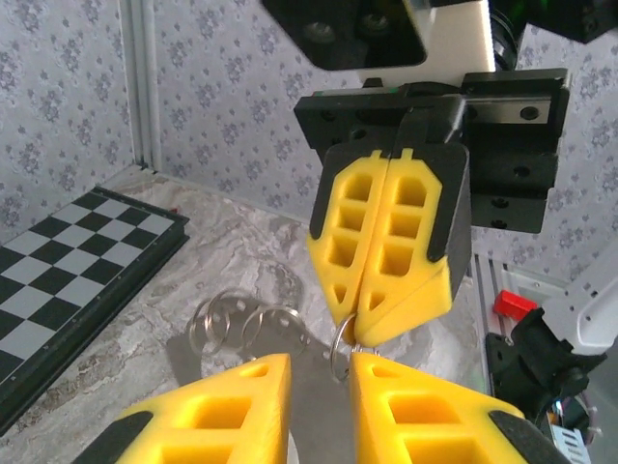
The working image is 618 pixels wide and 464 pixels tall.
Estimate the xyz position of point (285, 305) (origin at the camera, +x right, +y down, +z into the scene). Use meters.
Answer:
(-0.043, 0.111, 0.575)

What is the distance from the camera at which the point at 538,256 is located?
0.748 metres

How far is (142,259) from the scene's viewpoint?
1.771 ft

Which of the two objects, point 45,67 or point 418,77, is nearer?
point 418,77

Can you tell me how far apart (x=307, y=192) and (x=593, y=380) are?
591 mm

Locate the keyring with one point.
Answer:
[338, 350]

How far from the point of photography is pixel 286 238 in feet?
2.307

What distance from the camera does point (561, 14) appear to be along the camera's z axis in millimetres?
178

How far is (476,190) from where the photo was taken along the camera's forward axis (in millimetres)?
162

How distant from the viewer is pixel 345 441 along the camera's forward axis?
0.435m

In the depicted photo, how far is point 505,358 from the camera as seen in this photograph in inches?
22.13

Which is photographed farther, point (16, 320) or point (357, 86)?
point (357, 86)

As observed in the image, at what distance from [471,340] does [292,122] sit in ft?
1.639

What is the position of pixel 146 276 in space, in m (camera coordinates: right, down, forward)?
(-0.246, 0.065, 0.555)

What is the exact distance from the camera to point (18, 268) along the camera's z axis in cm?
48.5

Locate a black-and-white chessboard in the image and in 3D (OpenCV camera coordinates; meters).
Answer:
[68, 261], at (-0.333, 0.039, 0.509)

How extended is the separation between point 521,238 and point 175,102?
744 mm

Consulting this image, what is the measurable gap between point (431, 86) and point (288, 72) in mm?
586

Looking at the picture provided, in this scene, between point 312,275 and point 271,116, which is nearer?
point 312,275
